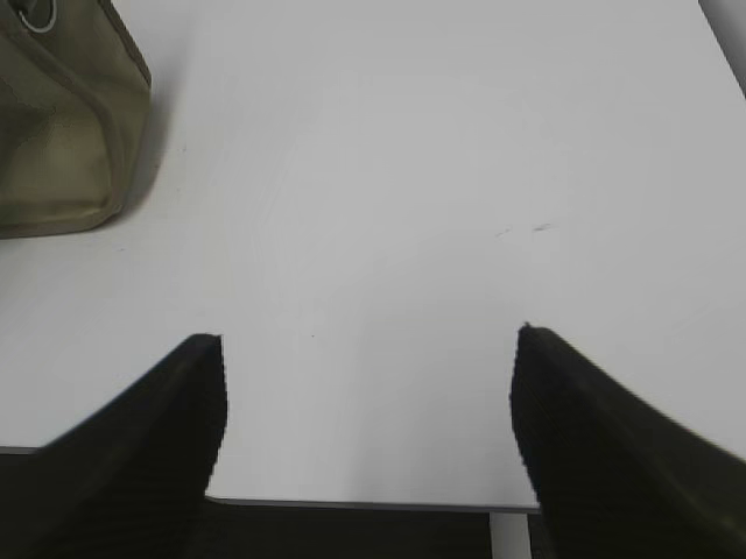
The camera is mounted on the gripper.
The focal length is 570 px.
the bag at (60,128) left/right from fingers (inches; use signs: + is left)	+7.8
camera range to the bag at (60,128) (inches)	15.0
